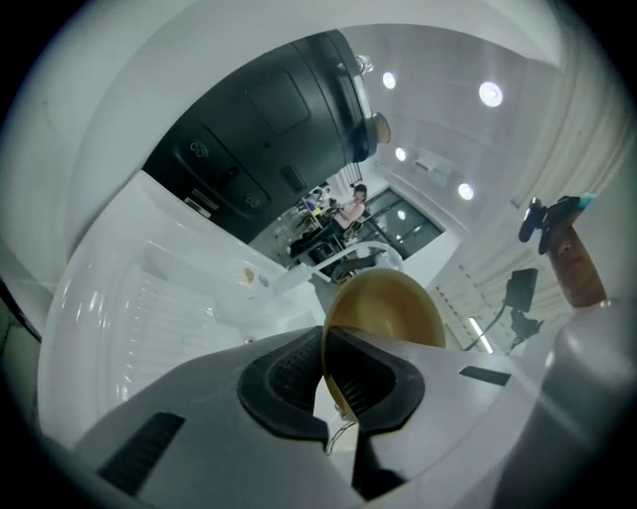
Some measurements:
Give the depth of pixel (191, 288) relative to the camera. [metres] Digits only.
0.227

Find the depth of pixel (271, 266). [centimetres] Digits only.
45.7

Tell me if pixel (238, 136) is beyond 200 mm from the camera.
yes

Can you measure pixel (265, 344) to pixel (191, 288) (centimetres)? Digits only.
25.8

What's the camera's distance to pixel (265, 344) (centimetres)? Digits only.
7.7

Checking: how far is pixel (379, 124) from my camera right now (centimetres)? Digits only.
37.9

